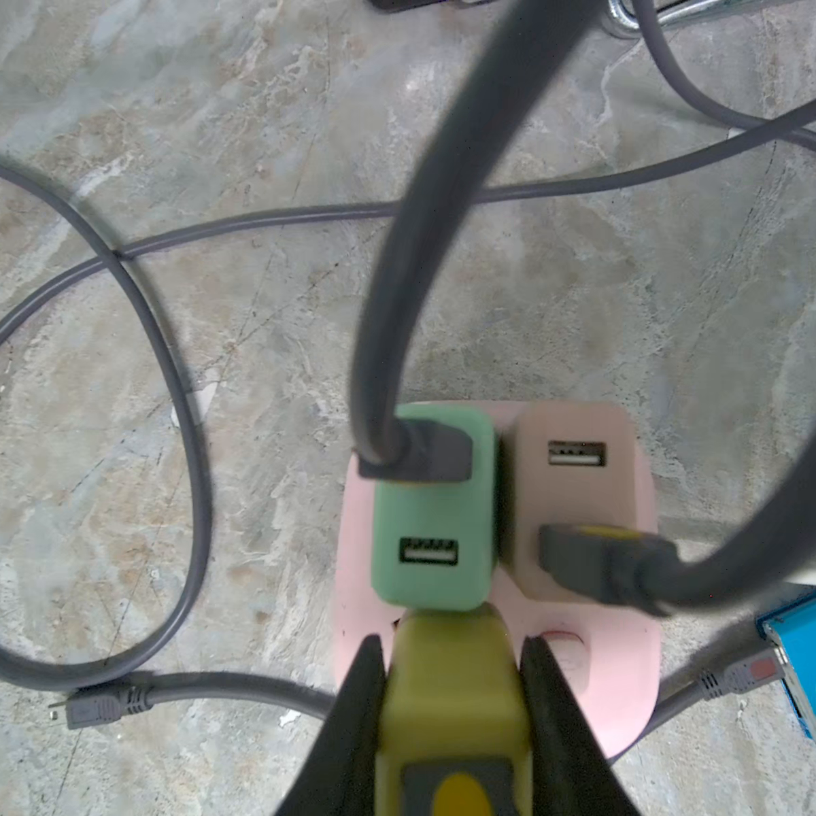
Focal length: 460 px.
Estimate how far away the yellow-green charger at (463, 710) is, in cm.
7.0
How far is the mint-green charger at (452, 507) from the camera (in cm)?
9.4
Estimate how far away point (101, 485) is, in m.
0.176
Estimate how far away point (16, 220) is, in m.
0.196
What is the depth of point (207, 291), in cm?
18.9
